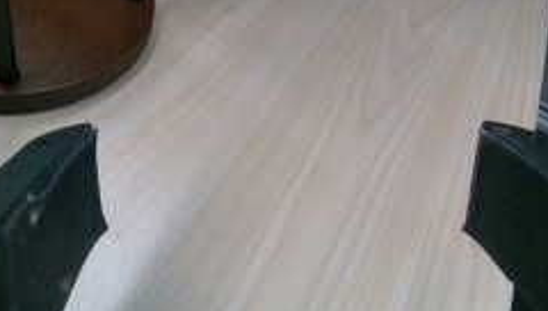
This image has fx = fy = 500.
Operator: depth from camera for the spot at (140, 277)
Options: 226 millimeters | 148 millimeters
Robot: 148 millimeters
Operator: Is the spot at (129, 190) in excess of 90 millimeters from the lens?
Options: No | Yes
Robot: Yes
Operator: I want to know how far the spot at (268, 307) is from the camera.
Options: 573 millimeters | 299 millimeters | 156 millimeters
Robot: 156 millimeters
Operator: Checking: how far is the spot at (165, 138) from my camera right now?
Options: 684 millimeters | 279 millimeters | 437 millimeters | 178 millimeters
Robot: 178 millimeters
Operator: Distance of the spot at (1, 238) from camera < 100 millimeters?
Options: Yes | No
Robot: Yes
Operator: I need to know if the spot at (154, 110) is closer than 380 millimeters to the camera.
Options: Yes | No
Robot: Yes
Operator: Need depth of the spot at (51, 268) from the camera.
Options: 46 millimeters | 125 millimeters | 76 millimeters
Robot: 76 millimeters
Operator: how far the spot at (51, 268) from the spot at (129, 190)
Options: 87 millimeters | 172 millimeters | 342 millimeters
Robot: 87 millimeters
